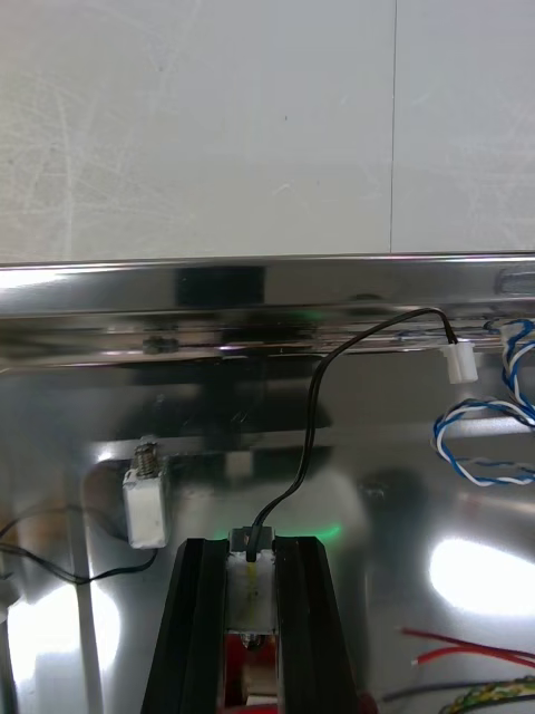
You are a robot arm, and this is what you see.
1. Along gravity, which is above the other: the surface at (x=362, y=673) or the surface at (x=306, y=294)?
the surface at (x=306, y=294)
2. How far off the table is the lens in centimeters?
around 13.2 cm
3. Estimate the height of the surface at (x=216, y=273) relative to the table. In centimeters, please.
around 3.1 cm
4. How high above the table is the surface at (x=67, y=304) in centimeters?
around 3.1 cm
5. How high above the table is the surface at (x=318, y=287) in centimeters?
around 3.1 cm
